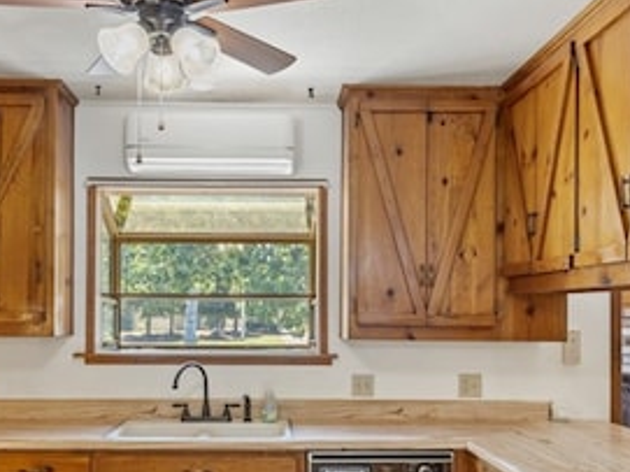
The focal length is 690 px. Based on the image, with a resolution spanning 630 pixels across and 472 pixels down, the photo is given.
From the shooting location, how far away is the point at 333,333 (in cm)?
365

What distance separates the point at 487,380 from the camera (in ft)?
11.9

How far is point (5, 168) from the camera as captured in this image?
10.9 feet

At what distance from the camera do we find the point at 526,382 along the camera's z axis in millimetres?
3615

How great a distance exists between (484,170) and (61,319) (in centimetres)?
226

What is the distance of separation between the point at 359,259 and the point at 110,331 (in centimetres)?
142

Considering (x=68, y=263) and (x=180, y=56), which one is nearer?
(x=180, y=56)

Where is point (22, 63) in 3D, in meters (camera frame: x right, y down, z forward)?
(-1.35, -0.78, 3.15)

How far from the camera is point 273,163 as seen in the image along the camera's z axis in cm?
368

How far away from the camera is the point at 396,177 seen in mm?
3491

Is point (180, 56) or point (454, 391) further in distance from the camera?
point (454, 391)

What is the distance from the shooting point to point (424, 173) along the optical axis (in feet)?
11.5

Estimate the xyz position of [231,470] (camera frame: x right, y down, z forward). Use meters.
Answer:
(-0.38, 1.04, 2.92)

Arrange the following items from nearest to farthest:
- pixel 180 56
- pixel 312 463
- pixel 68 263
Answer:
pixel 180 56
pixel 312 463
pixel 68 263

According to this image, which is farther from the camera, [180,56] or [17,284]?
[17,284]

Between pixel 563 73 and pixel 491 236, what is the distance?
0.87m

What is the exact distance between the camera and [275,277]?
383cm

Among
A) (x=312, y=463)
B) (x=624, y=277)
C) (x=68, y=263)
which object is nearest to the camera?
(x=624, y=277)

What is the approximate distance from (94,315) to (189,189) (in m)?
0.85

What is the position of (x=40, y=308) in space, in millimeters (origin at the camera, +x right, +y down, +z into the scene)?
(-1366, 360, 3291)

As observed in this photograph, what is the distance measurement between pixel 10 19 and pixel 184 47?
1.07 metres

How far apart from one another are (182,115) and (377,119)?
3.37 ft

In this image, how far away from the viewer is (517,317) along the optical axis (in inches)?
136
